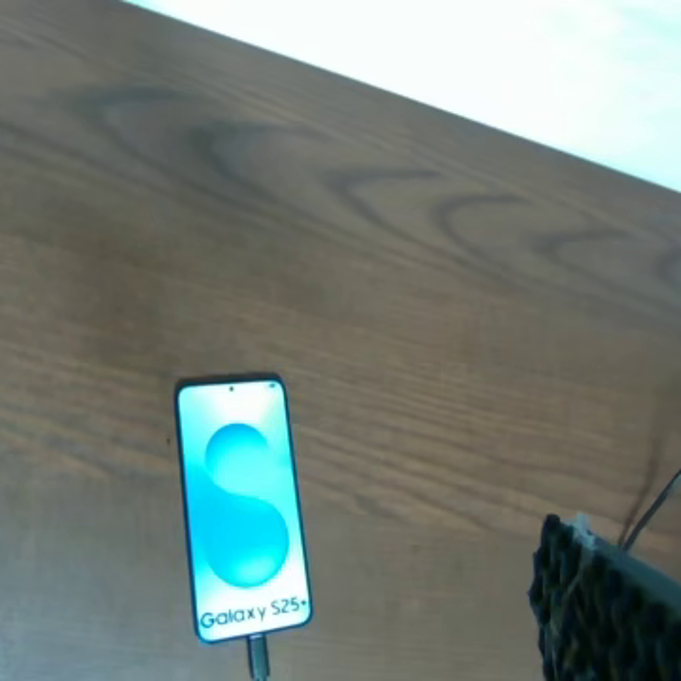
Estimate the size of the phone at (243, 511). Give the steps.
Real span ≈ 16.0 cm
Edges: (232, 377), (254, 633)
Span in pixels = sqrt((254 - 232)^2 + (633 - 377)^2) = 257 px
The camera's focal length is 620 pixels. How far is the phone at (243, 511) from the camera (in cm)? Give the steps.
Distance = focal length * real span / span in pixels = 620 * 16.0 / 257 = 38.6 cm
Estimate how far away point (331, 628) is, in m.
0.397
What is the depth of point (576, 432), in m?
0.496
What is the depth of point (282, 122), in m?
0.485
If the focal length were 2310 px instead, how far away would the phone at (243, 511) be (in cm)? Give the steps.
Distance = focal length * real span / span in pixels = 2310 * 16.0 / 257 = 143.8 cm
